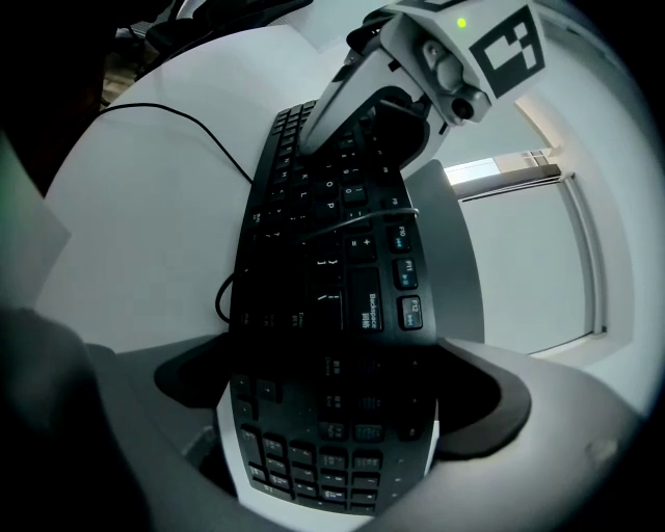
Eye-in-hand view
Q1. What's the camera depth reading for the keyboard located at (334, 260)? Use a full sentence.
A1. From the lens, the keyboard located at (334, 260) is about 103 mm away.

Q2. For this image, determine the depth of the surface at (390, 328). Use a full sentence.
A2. The range from the camera to the surface at (390, 328) is 87 mm.

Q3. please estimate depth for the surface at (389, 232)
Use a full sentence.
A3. In camera coordinates, the surface at (389, 232) has a depth of 101 mm.

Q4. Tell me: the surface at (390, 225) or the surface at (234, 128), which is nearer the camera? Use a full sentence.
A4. Out of the surface at (390, 225) and the surface at (234, 128), closest to the camera is the surface at (390, 225).

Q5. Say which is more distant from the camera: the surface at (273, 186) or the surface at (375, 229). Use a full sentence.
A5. Looking at the surface at (273, 186) and the surface at (375, 229), the one further back is the surface at (273, 186).

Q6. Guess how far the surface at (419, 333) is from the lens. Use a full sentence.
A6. Measured from the camera, the surface at (419, 333) is 83 mm away.

